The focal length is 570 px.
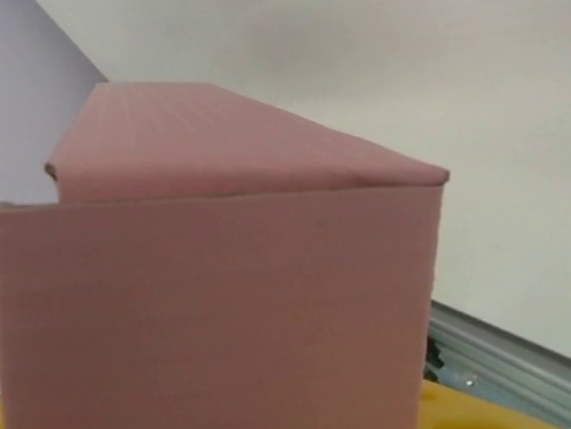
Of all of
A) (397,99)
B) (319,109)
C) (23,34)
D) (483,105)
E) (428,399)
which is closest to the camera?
(428,399)

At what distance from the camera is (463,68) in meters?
0.18

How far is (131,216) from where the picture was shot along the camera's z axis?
4.7 centimetres

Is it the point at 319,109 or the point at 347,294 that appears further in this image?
the point at 319,109

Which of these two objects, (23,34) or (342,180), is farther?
(23,34)

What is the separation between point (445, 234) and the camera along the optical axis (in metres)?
0.30

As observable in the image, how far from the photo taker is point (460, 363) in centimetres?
46.4

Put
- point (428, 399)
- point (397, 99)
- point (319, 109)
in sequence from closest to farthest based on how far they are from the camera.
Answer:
point (428, 399) → point (397, 99) → point (319, 109)

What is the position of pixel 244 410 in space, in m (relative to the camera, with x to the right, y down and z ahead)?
(-0.004, 0.019, 0.055)

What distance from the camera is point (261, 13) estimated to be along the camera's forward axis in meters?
0.25

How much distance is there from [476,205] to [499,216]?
0.01 m

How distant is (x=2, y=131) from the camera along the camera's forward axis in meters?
0.67

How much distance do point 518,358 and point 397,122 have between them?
0.20 meters

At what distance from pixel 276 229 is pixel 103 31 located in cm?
50.1

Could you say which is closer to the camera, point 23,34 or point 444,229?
point 444,229

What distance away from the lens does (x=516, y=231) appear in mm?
243

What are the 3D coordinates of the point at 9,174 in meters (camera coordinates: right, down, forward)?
(-0.348, -0.050, 0.678)

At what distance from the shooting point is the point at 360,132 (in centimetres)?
27.5

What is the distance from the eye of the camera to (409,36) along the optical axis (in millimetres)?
191

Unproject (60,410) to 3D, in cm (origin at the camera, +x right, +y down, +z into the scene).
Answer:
(-2.0, 1.8, 5.0)

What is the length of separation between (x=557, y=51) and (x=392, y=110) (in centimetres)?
8.9

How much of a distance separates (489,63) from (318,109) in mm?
124
